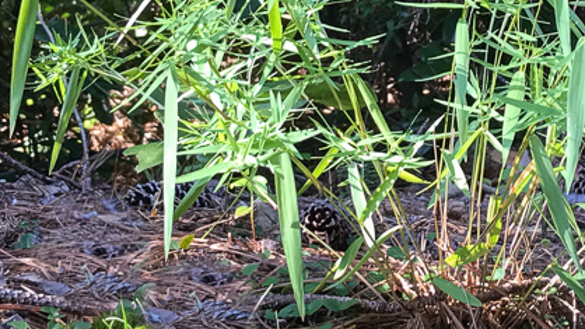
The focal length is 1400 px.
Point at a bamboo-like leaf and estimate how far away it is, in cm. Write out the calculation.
Position in the image: (170, 157)
Opposite edges: (167, 256), (172, 69)
Size in the image = sqrt((172 - 167)^2 + (256 - 69)^2) = 187 px
Physical size: about 12.6 cm
Depth = focal length * physical size / size in the image = 1400 * 12.6 / 187 = 94.3 cm
